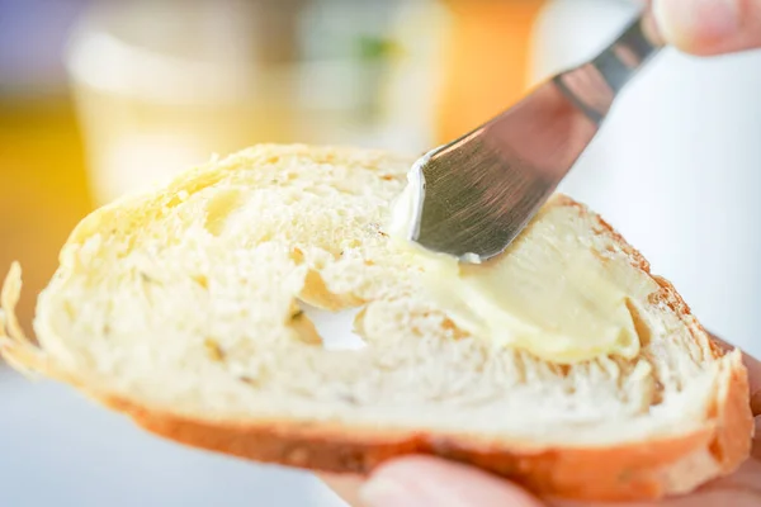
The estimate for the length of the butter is 1.5 inches.
